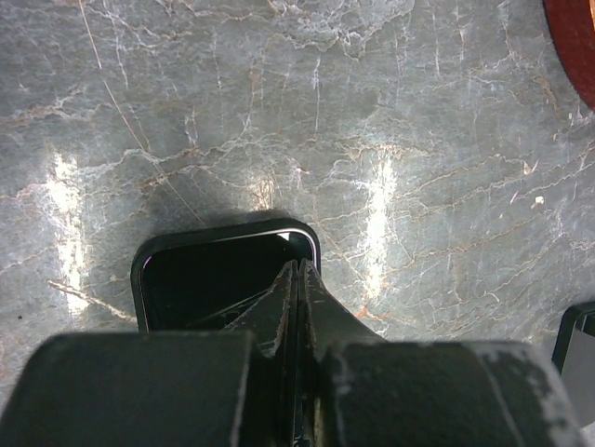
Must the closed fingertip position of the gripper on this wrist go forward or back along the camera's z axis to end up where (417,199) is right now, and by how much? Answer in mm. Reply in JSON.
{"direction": "forward", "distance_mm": 36}

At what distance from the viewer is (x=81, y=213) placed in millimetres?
129

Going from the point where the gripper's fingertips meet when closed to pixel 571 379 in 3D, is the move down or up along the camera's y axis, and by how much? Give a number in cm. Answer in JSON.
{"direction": "down", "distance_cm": 9.9}

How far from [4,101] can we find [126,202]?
47mm

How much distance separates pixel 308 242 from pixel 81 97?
9.8cm

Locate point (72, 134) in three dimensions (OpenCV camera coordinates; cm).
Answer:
(-7.8, -3.1, 12.2)

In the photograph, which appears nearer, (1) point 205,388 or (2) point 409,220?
(1) point 205,388

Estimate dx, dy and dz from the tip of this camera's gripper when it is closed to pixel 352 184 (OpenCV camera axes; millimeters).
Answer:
(25, -37, 19)

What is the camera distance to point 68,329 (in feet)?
0.450

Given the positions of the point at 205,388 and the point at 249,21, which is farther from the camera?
the point at 249,21

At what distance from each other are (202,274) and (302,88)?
0.277 feet

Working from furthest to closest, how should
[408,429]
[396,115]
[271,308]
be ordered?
1. [396,115]
2. [271,308]
3. [408,429]

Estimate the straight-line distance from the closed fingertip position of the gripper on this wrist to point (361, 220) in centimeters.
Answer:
4.5

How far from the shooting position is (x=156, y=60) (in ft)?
0.413

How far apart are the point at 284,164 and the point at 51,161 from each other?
0.084 meters

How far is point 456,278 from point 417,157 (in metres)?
0.079

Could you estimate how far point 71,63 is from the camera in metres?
0.117

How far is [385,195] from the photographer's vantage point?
0.177m

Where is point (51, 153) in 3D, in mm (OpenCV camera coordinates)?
(-85, -24, 121)

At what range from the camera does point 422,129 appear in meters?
0.175

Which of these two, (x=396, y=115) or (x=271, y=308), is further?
(x=396, y=115)

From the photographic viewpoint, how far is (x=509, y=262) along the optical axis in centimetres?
22.5

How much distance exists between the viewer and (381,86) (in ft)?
0.529

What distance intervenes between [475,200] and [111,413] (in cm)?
20.5

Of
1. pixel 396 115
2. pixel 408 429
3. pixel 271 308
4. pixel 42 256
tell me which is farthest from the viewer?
pixel 396 115

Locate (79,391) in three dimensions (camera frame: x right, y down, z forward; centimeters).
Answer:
(-2.0, 1.5, 3.2)

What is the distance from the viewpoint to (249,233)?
0.146 m
